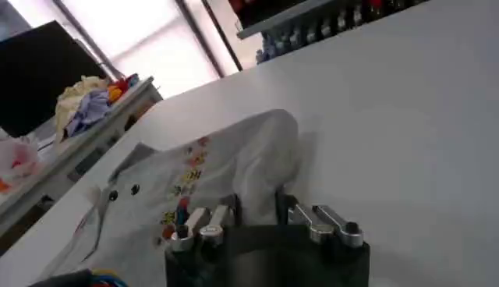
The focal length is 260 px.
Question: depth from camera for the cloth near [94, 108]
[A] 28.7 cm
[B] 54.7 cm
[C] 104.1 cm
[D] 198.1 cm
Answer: C

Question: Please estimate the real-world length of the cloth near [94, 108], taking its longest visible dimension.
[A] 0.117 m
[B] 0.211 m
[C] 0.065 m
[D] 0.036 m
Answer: B

